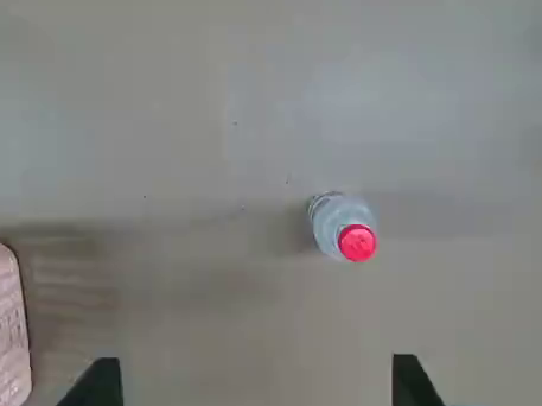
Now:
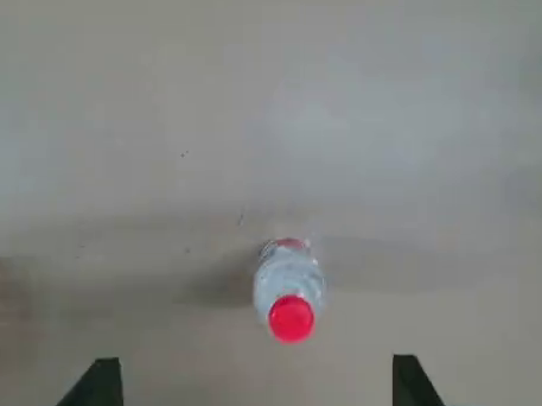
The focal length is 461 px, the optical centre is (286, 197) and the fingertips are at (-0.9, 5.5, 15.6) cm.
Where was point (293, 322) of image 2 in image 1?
[361, 244]
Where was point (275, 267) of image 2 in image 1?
[335, 205]
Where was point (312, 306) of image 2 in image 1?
[374, 234]
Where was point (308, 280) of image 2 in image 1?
[366, 215]
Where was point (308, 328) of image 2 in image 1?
[372, 250]
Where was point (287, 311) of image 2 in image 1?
[355, 236]
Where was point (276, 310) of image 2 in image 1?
[345, 236]
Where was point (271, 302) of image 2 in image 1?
[337, 231]
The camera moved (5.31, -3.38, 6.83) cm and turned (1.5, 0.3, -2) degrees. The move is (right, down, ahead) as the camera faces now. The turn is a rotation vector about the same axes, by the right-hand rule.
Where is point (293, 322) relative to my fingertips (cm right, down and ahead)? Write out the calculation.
In image 1: (361, 244)
Lens distortion: small
Corrected for the turn = (361, 244) rotated by (-1.5, -0.3, 2) degrees = (357, 259)
Parallax in x = 357 − 293 = 64 px
Pixels from centre = 357 − 286 = 71 px
Depth = (focal length × move right − pixels from centre × move ahead) ÷ parallax = (461 × 5.31 − 71 × 6.83) ÷ 64 = (2447.91 − 484.93) ÷ 64 = 1962.98 ÷ 64 = 30.7 cm
Right of the camera = (x − centre x) × depth ÷ focal length = (293 − 286) × 30.7 ÷ 461 = 0.5 cm
Down from the camera = (y − centre y) × depth ÷ focal length = (322 − 197) × 30.7 ÷ 461 = 8.3 cm
From the fingertips = (right, down, depth) − fingertips = (0.5, 8.3, 30.7) − (-0.9, 5.5, 15.6) = (1.4, 2.8, 15.1) cm
Between the fingers? no
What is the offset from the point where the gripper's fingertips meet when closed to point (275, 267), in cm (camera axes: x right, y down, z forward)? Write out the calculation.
In image 1: (335, 205)
Lens distortion: small
Corrected for the turn = (335, 205) rotated by (-1.5, -0.3, 2) degrees = (332, 219)
Parallax in x = 332 − 275 = 57 px
Pixels from centre = 332 − 286 = 46 px
Depth = (focal length × move right − pixels from centre × move ahead) ÷ parallax = (461 × 5.31 − 46 × 6.83) ÷ 57 = (2447.91 − 314.18) ÷ 57 = 2133.73 ÷ 57 = 37.4 cm
Right of the camera = (x − centre x) × depth ÷ focal length = (275 − 286) × 37.4 ÷ 461 = -0.9 cm
Down from the camera = (y − centre y) × depth ÷ focal length = (267 − 197) × 37.4 ÷ 461 = 5.7 cm
From the fingertips = (right, down, depth) − fingertips = (-0.9, 5.7, 37.4) − (-0.9, 5.5, 15.6) = (0.0, 0.2, 21.8) cm
Between the fingers? no
